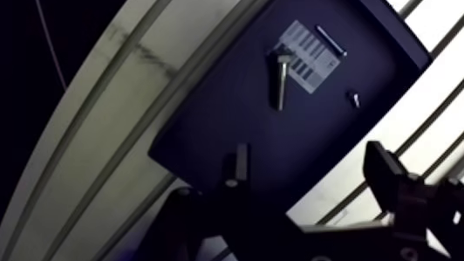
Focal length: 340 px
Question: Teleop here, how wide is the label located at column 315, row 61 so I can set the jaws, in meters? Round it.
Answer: Best guess: 0.03 meters.

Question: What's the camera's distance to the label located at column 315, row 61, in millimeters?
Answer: 258 millimeters from the camera.

